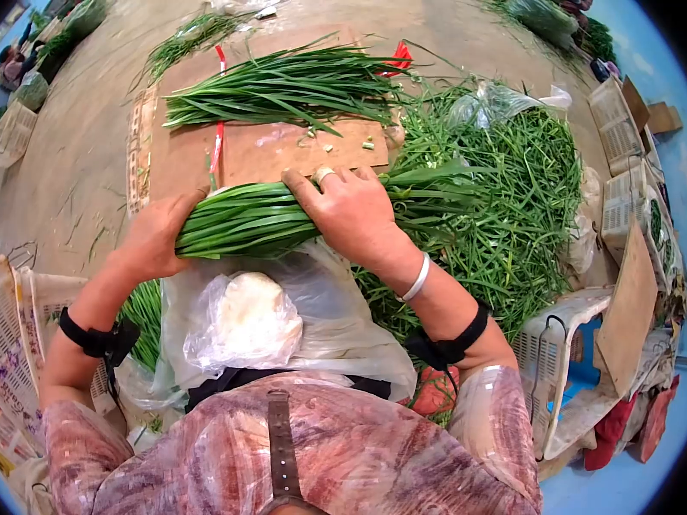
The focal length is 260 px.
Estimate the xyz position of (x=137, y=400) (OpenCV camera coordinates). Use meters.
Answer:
(-0.573, 0.407, 0.487)

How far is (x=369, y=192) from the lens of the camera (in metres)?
0.259

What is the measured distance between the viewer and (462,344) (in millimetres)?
268

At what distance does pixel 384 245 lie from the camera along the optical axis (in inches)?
10.09

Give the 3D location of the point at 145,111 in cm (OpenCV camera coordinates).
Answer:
(-46.6, -35.8, 42.4)

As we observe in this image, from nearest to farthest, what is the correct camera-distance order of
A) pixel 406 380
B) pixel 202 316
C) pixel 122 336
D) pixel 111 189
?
pixel 122 336 → pixel 202 316 → pixel 406 380 → pixel 111 189

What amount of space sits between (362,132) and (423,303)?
313 millimetres

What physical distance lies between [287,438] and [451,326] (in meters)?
0.200

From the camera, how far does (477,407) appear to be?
0.672 ft

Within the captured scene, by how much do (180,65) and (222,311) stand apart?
1.939 feet

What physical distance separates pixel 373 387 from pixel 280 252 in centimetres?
25.3

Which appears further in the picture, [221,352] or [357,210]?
[221,352]

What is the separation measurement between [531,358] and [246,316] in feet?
2.726

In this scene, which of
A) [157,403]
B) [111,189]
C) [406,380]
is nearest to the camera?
[406,380]

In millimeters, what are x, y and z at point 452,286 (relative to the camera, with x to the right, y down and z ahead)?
(118, 31, 268)

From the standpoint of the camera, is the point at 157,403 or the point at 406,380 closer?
the point at 406,380

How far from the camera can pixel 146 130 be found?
0.416 meters

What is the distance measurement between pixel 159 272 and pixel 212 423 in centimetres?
19.2

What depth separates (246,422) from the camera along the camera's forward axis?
0.617 ft

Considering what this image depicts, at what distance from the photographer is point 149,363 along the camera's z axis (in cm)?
61.3

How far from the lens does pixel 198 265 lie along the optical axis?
329 millimetres

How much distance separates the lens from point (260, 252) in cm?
29.9

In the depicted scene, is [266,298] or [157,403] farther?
[157,403]
